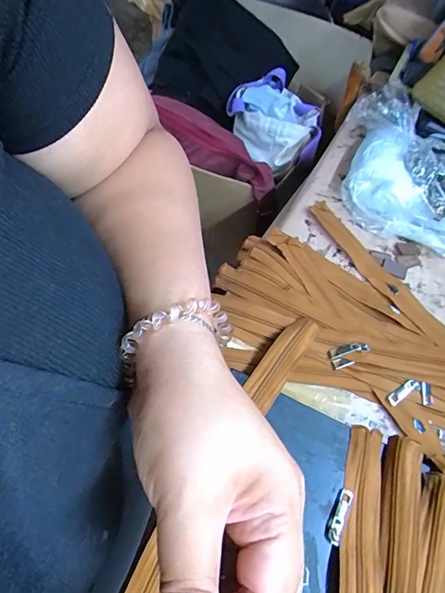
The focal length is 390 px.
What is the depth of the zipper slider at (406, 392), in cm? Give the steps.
Endpoints: (386, 397), (432, 397)
Actual size ≈ 4.6 cm
Size in pixels = 432 - 386 = 46 px
Depth = focal length * actual size / size in pixels = 390 * 4.6 / 46 = 39.0 cm
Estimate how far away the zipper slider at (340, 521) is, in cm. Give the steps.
Endpoints: (348, 489), (331, 544)
Actual size ≈ 4.6 cm
Size in pixels = sqrt((348 - 331)^2 + (544 - 489)^2) = 58 px
Depth = focal length * actual size / size in pixels = 390 * 4.6 / 58 = 30.9 cm
